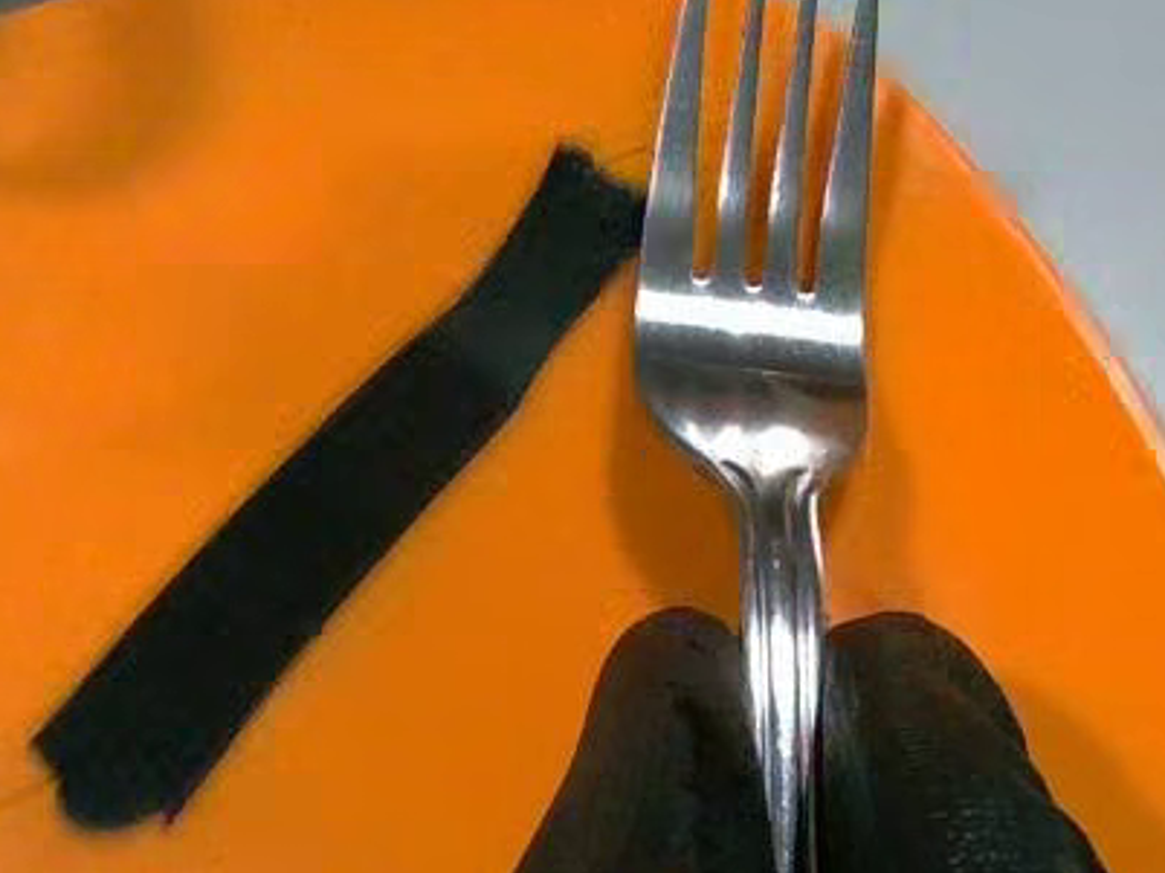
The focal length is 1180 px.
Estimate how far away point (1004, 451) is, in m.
0.117
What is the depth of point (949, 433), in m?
0.118
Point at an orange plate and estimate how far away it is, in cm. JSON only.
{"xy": [97, 242], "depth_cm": 13.5}
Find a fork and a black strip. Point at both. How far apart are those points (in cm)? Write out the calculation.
Fork: pixel (746, 358), depth ≈ 11.5 cm
Black strip: pixel (143, 732), depth ≈ 12.3 cm
Difference in the image plane ≈ 7.4 cm
Depth difference = 12.3 - 11.5 = 0.8 cm
Total distance = sqrt(difference in the image plane^2 + depth difference^2) = sqrt(7.4^2 + 0.8^2) = 7.4 cm
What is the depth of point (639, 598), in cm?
12.2
